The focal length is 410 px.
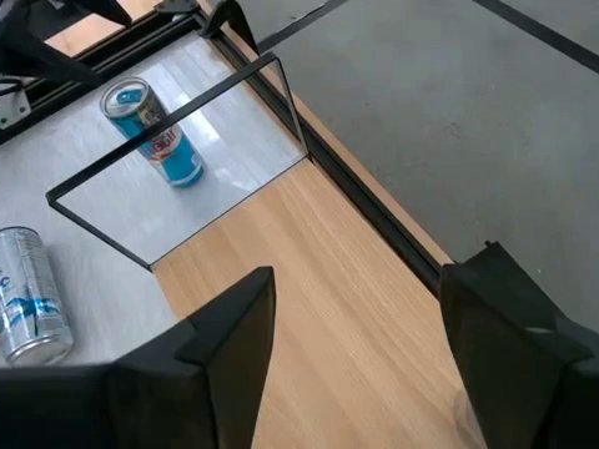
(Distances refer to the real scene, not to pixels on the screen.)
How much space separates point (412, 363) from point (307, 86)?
1554mm

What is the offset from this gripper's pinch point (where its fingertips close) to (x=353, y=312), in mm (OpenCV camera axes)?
(31, 57, 238)

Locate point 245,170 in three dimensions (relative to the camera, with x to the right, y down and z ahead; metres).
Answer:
(-0.066, -0.067, 0.505)

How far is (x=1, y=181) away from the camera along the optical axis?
596mm

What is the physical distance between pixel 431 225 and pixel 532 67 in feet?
2.58

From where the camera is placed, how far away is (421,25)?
1734 millimetres

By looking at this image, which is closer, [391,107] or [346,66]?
[391,107]

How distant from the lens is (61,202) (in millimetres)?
333

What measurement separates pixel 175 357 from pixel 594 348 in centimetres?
6.5

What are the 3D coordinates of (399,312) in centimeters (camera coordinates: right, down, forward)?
(8.5, 7.4, 33.7)

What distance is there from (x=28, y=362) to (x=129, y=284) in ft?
0.38

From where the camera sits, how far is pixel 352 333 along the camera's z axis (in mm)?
339

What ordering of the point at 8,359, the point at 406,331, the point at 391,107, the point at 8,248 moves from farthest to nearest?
the point at 391,107
the point at 8,248
the point at 8,359
the point at 406,331

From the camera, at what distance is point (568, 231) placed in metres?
1.19

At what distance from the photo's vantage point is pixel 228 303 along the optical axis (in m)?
0.08

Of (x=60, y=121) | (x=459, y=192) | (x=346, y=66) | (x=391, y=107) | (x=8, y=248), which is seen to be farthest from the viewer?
(x=346, y=66)

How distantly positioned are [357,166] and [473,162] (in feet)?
3.52

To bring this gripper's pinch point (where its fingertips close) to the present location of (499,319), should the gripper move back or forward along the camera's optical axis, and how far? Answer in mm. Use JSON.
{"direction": "back", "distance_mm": 33}

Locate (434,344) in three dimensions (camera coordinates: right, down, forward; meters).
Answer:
(0.109, 0.097, 0.319)

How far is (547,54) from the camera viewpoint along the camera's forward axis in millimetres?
1515

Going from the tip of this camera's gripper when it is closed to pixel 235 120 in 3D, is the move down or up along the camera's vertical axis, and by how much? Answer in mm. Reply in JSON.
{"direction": "up", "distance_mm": 159}

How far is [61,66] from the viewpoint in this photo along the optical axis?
34.7 cm

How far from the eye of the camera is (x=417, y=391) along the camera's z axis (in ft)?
1.01

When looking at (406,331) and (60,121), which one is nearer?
(406,331)

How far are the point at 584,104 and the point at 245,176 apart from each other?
144.2cm

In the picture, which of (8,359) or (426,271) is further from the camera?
(8,359)

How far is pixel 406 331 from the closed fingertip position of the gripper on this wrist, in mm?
242
